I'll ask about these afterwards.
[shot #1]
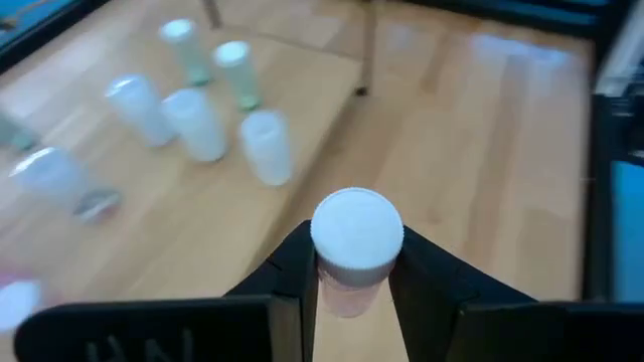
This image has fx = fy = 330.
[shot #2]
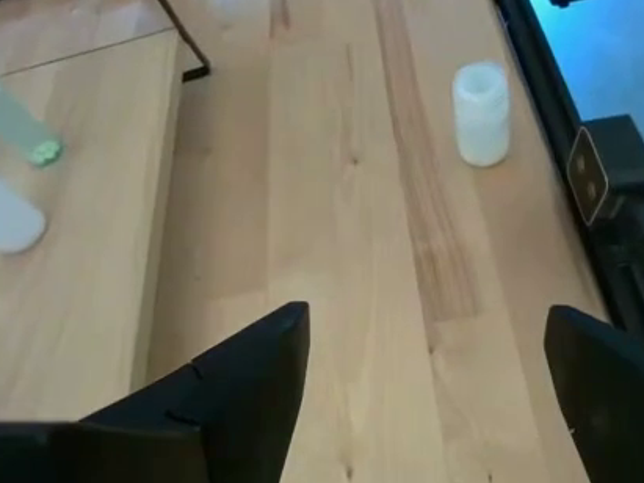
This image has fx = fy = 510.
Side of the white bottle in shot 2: right.
